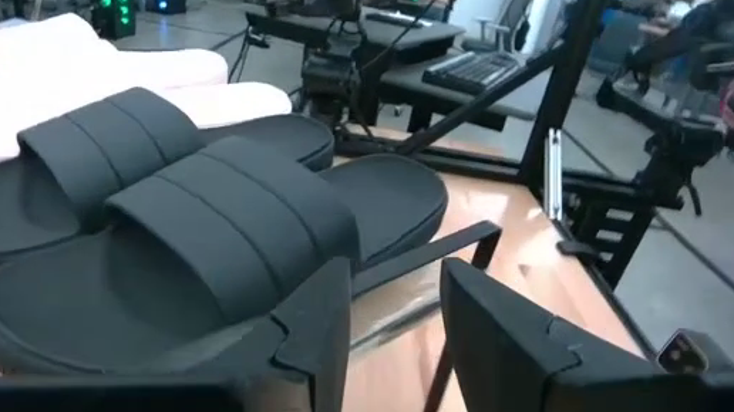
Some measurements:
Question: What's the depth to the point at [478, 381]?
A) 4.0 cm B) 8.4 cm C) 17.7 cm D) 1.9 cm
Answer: B

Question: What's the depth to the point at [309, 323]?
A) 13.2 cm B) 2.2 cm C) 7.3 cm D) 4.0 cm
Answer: C

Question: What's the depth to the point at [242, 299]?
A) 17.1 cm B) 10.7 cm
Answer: A

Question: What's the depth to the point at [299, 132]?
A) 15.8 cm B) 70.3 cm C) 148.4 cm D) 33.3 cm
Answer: D

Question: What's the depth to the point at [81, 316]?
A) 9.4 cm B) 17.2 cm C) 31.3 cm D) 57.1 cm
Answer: B

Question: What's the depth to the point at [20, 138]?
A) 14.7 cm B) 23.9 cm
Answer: B

